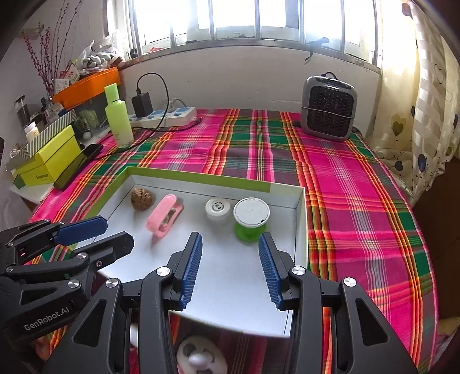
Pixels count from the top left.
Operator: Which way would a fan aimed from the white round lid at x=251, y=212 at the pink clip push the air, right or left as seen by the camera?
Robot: left
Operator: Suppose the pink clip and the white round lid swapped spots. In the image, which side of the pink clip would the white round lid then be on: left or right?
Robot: left
